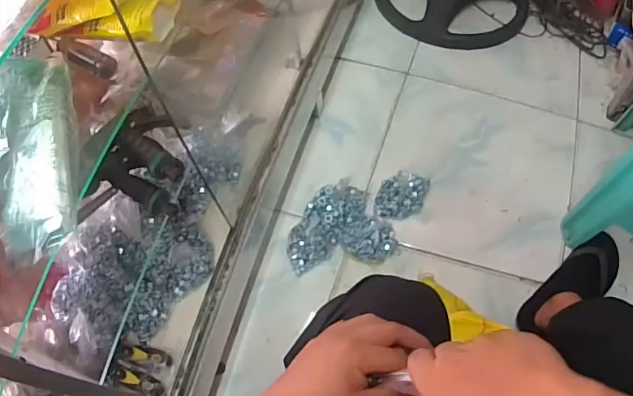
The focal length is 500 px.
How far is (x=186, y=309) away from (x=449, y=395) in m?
0.507

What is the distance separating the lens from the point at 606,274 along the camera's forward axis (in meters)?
0.797

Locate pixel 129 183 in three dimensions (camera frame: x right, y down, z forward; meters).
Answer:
(-0.244, -0.017, 0.617)

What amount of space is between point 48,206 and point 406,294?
0.373 metres

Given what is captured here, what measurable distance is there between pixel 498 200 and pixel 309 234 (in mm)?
378

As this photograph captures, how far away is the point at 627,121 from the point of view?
37.44 inches

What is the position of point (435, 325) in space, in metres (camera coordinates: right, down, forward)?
(0.122, 0.134, 0.496)

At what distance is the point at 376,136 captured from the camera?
1.021 metres

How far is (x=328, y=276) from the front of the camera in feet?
2.892

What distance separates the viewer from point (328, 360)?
38.0 centimetres

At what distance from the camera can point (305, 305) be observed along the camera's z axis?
854 millimetres

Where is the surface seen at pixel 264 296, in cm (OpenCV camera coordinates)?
(-9.4, 17.5, 87.5)

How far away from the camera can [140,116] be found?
633mm

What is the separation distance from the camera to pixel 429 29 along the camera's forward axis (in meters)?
1.146

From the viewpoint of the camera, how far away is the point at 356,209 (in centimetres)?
92.2

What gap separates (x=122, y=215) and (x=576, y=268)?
755 mm
